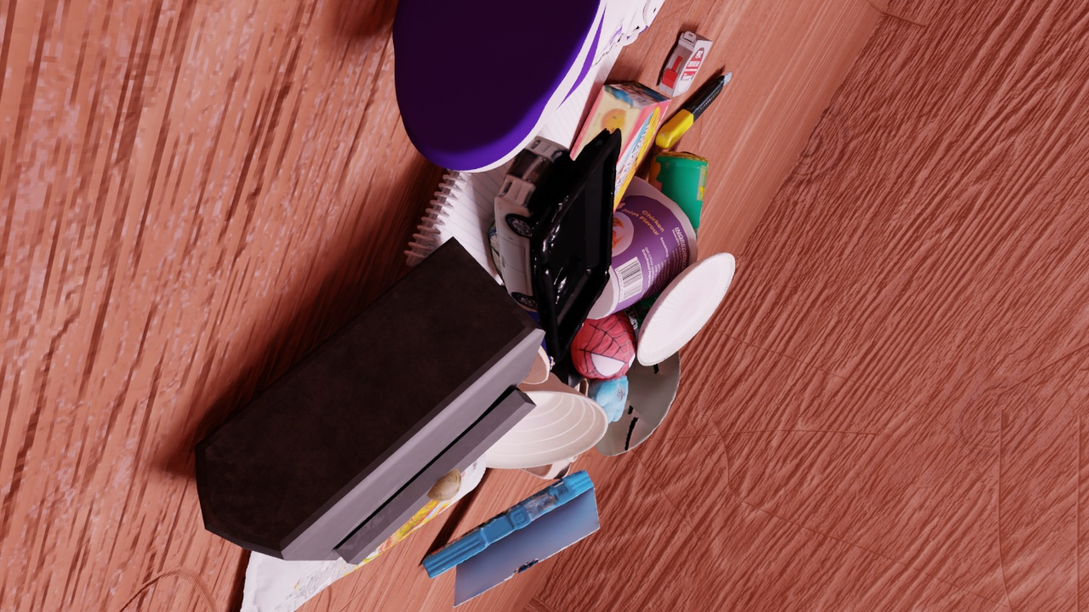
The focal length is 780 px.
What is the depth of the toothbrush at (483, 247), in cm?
57.9
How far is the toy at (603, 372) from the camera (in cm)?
85.5
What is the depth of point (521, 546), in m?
1.024
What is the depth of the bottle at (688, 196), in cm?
92.1
